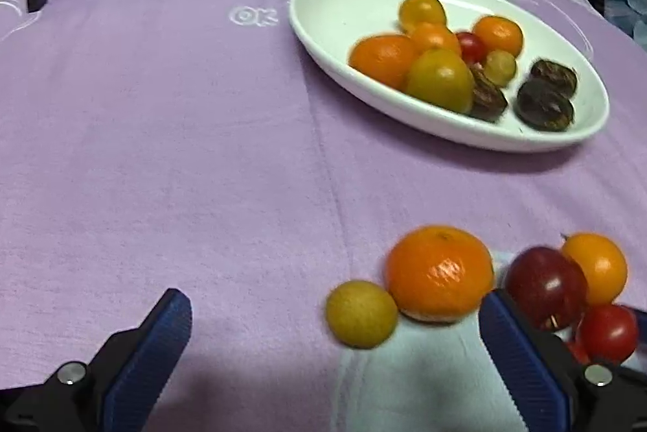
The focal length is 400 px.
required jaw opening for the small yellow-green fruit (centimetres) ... 2.7
